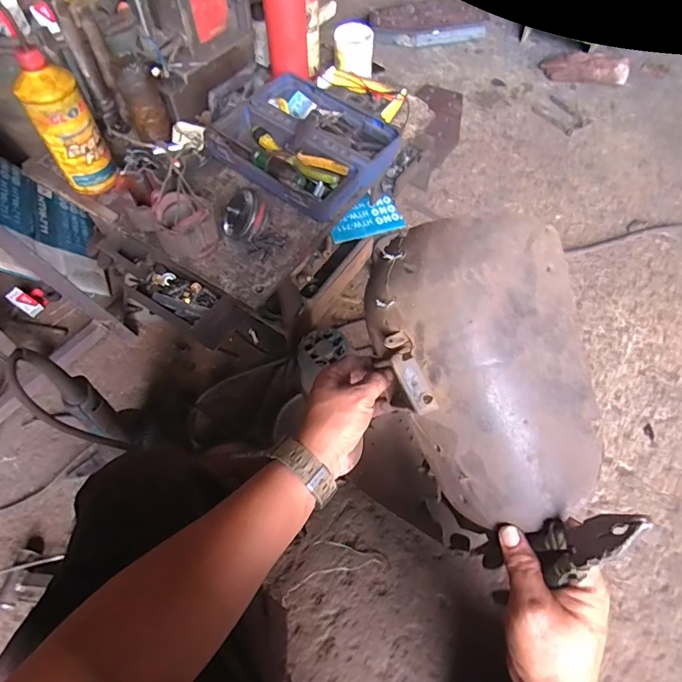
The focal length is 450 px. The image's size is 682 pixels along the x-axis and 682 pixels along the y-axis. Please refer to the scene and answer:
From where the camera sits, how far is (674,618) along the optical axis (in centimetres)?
75.2

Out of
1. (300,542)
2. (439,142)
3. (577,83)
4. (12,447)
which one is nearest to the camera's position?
(300,542)

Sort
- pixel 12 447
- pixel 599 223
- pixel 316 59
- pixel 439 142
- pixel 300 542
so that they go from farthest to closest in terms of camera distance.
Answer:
pixel 439 142, pixel 599 223, pixel 316 59, pixel 12 447, pixel 300 542

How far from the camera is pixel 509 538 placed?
1.210 feet

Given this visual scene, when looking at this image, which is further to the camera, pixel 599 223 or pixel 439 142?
pixel 439 142

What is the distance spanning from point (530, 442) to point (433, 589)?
1.763ft

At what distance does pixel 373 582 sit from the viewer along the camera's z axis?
77.9 cm

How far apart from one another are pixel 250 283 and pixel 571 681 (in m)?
0.610

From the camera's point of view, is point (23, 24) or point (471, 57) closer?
point (23, 24)

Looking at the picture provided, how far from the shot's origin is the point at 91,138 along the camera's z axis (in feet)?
2.464

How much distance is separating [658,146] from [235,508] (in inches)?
64.72

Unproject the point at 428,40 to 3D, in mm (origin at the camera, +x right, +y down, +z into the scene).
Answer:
(322, -1102, 1669)

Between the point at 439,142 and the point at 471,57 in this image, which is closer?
the point at 439,142

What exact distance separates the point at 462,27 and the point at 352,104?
1.102m

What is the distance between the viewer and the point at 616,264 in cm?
115.0

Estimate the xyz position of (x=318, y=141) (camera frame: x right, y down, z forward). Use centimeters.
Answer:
(-3.9, -34.7, 79.2)

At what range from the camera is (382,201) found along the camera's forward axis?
110.3 centimetres

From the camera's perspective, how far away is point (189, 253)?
0.736 meters

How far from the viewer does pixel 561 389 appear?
1.188ft

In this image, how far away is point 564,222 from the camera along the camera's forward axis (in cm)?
123.2

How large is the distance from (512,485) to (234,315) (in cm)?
52.2

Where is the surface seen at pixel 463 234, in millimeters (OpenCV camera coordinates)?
(99, -86, 366)

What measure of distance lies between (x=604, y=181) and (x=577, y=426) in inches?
48.21
